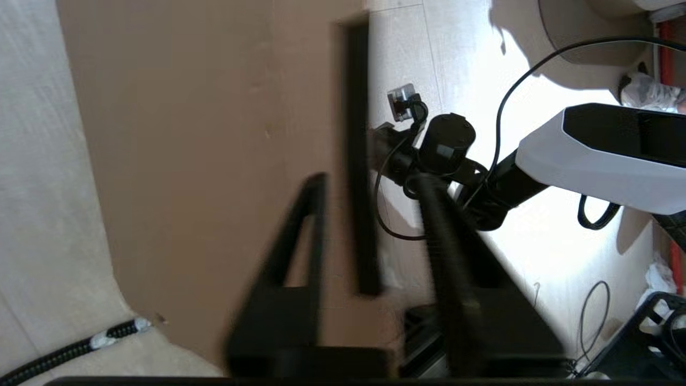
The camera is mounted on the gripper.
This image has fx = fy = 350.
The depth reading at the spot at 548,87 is 41 in.
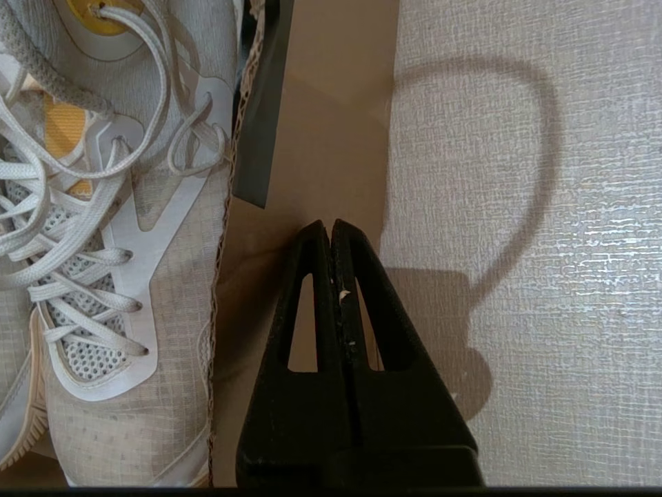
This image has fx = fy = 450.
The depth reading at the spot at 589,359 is 8 in.
